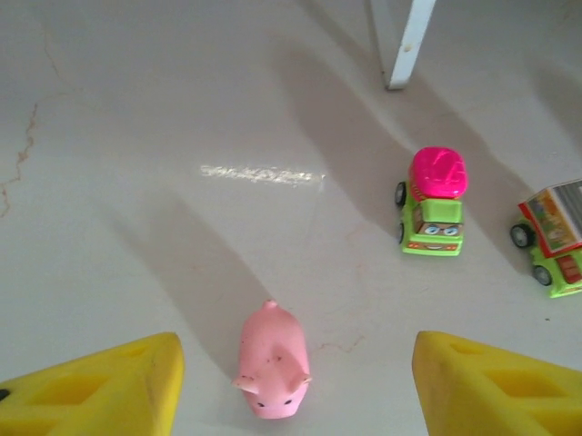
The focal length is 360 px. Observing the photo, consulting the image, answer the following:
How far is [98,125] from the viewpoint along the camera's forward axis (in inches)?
8.94

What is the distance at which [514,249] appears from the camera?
0.19m

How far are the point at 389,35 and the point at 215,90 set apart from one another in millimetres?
128

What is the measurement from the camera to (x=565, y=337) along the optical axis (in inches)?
6.88

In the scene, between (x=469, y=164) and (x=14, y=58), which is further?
(x=14, y=58)

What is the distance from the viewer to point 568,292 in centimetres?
17.5

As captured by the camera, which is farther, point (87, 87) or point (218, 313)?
point (87, 87)

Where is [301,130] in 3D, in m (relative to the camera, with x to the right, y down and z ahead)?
(0.006, -0.054, 0.223)

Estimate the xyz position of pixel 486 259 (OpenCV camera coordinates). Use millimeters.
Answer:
(105, 22, 190)

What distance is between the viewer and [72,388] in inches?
2.81

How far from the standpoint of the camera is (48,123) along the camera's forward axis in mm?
228

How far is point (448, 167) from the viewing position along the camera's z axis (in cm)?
17.3

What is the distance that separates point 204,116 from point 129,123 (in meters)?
0.05

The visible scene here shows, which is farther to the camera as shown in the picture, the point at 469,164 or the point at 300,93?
the point at 300,93

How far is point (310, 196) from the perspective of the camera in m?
0.21

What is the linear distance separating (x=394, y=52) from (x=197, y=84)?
135 mm

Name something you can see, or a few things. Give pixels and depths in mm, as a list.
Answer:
- white shelf leg [405, 46]: 198 mm

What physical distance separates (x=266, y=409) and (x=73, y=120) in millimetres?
210
